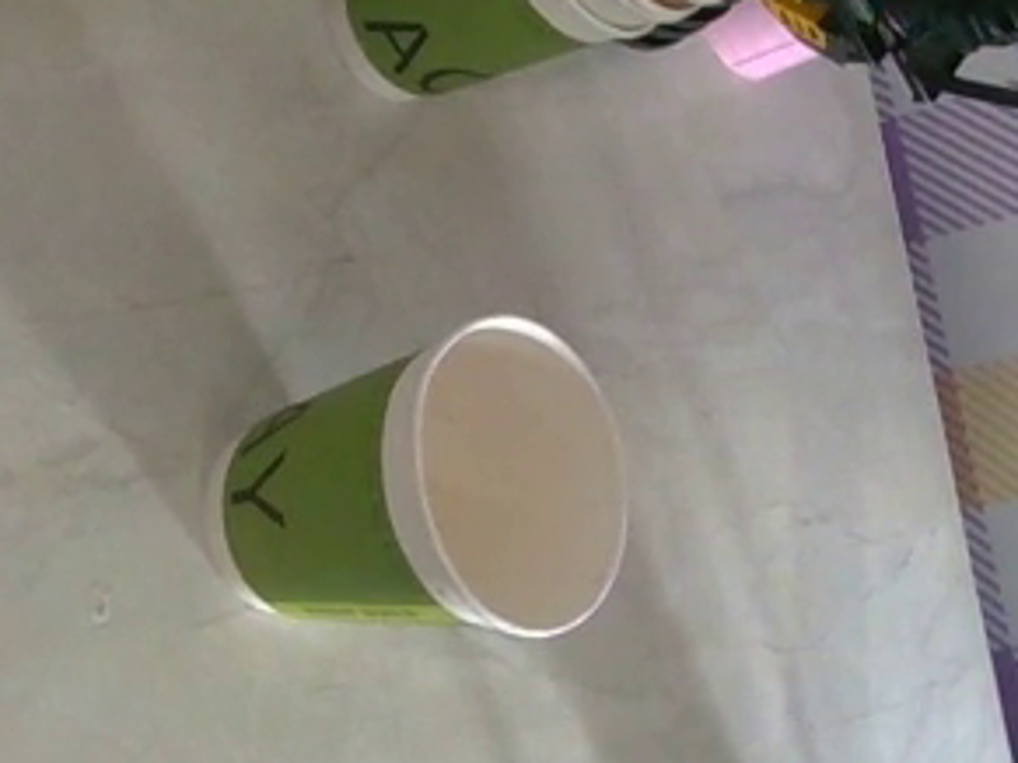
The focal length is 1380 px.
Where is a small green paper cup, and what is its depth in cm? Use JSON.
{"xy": [446, 488], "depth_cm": 36.3}
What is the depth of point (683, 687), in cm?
58.1
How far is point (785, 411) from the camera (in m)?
0.701
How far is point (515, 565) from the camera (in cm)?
37.1
